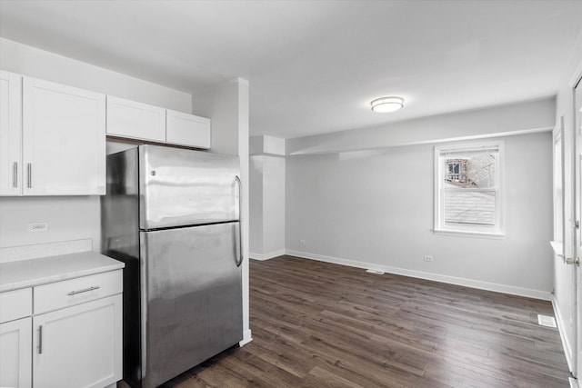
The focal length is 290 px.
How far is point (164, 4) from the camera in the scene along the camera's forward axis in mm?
1678

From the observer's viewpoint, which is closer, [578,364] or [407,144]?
[578,364]

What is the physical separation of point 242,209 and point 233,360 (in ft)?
4.18

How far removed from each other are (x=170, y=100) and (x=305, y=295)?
9.49 feet

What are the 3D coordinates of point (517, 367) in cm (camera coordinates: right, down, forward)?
(181, 138, 234)

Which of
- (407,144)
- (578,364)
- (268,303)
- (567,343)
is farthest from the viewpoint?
(407,144)

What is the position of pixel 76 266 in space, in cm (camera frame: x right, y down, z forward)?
(-141, 48, 194)

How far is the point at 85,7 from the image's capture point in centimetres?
171

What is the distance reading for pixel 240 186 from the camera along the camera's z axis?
2.61 meters

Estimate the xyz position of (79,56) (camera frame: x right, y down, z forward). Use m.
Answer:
(-1.66, -1.08, 2.31)

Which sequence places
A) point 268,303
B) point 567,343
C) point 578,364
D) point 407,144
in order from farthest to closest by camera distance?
point 407,144
point 268,303
point 567,343
point 578,364

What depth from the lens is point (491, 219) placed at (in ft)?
13.7

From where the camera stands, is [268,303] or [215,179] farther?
[268,303]

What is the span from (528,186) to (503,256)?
0.99 m

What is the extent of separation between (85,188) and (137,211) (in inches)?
20.3

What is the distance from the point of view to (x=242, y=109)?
2787 mm

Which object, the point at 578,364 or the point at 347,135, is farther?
the point at 347,135

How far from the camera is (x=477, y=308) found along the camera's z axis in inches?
138

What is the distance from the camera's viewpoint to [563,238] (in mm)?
2633

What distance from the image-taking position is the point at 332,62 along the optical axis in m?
2.46

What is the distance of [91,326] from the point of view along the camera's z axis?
1.89 metres

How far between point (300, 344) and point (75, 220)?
7.20 ft

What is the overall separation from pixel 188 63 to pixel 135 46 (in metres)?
0.40
